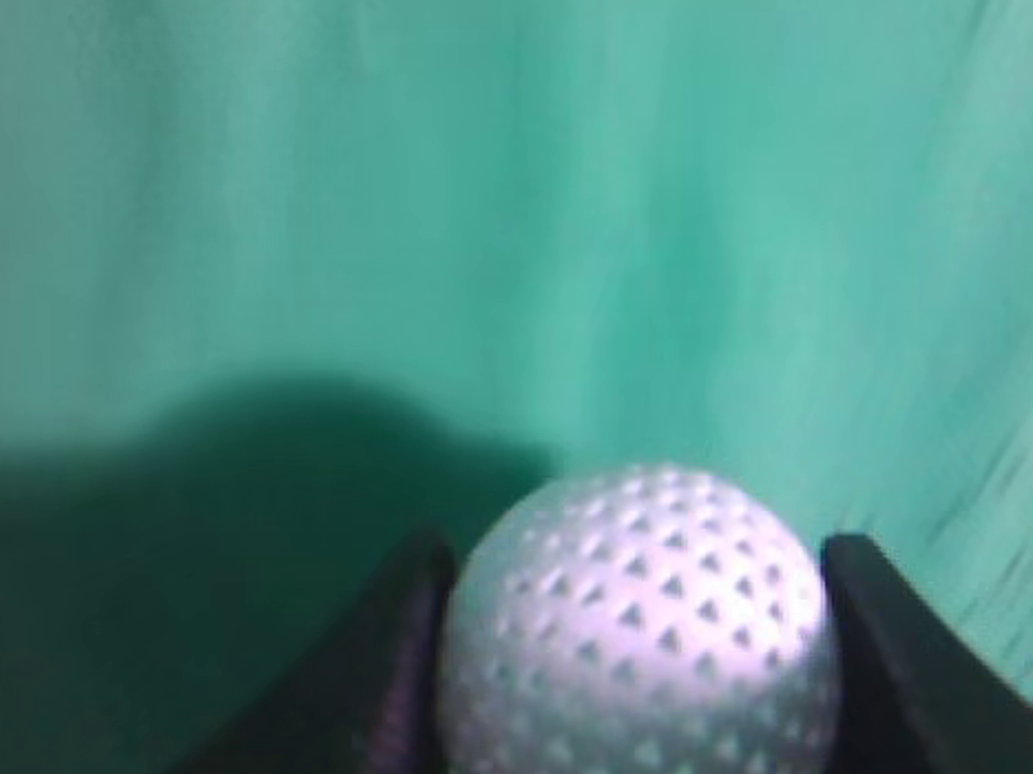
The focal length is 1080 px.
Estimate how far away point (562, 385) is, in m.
0.174
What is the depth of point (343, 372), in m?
0.173
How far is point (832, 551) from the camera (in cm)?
11.0
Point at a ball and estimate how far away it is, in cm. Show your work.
Location: (642, 675)
Edges: (441, 664), (837, 664)
Size in pixels = 837 − 441 = 396 px
True size ≈ 3.6 cm
Distance from the camera = focal length × true size / size in pixels = 1080 × 3.6 / 396 = 9.8 cm
